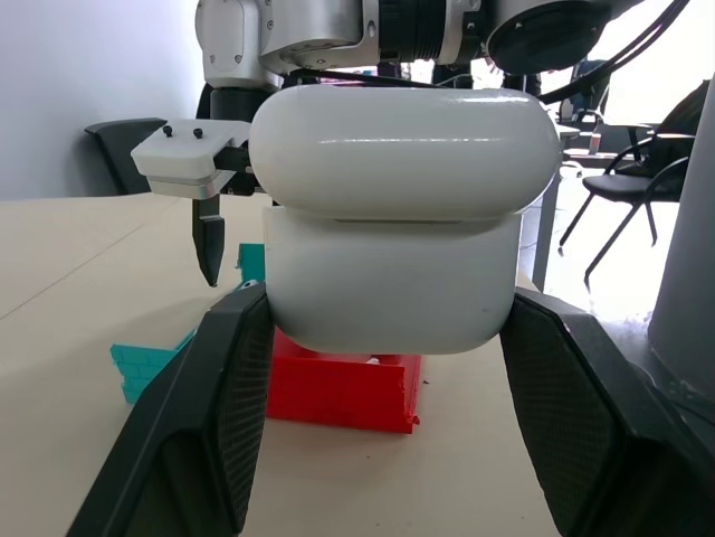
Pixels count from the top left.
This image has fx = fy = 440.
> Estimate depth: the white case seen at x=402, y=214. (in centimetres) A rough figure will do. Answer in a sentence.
It's 8 cm away.
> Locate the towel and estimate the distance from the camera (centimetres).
I don't see the towel anywhere in the frame.
